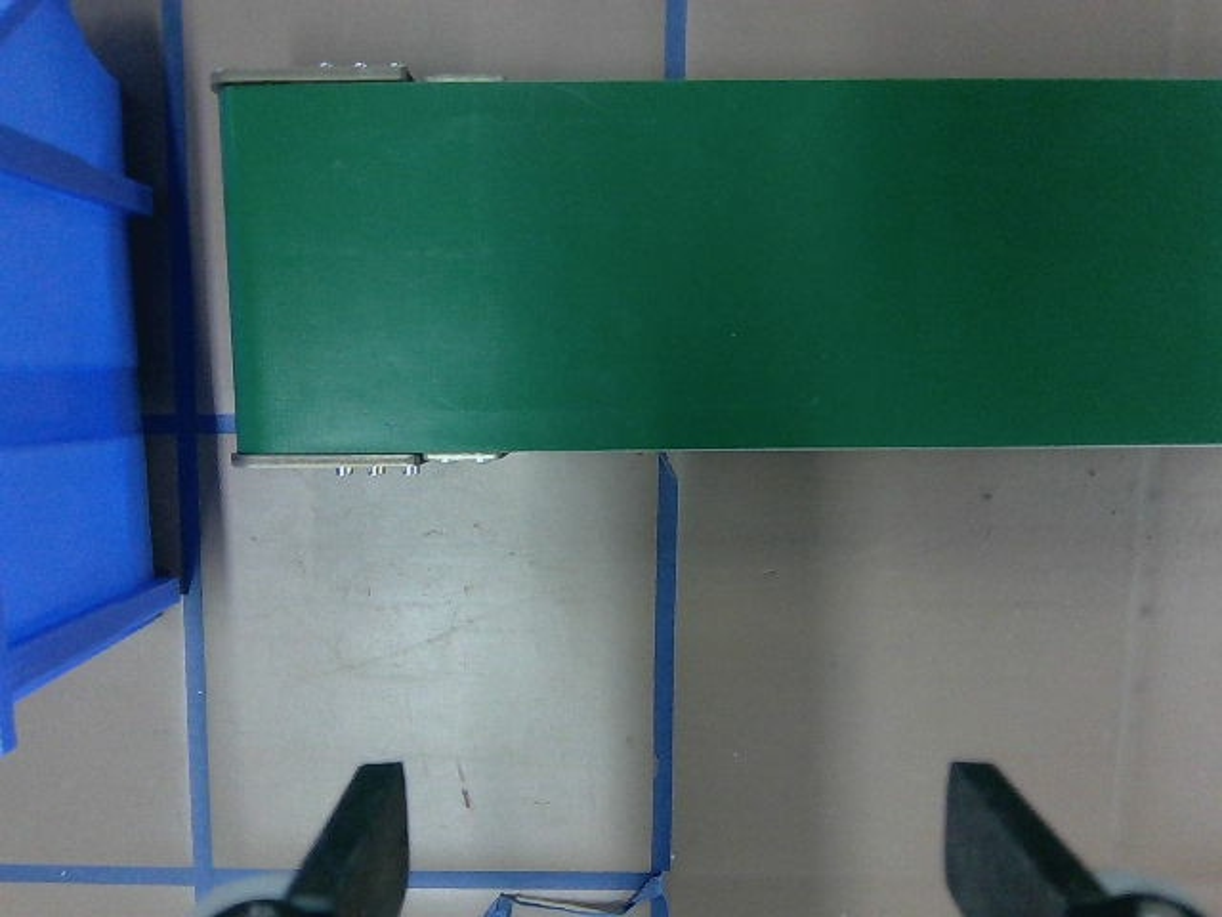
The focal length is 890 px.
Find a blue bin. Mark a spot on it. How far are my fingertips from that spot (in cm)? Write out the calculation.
Where the fingertips would meet: pixel (684, 779), depth: about 16.0 cm
Blue bin: pixel (79, 587), depth: about 38.0 cm
Ahead = object depth - fingertip depth = 38.0 - 16.0 = 22.0 cm
Right of the fingertips: about -24.3 cm
Down from the fingertips: about -0.4 cm
Distance = sqrt(ahead^2 + right^2 + down^2) = sqrt(22.0^2 + (-24.3)^2 + (-0.4)^2) = 32.8 cm
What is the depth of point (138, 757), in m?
0.459
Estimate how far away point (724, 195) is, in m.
0.365
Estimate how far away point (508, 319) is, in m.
0.369
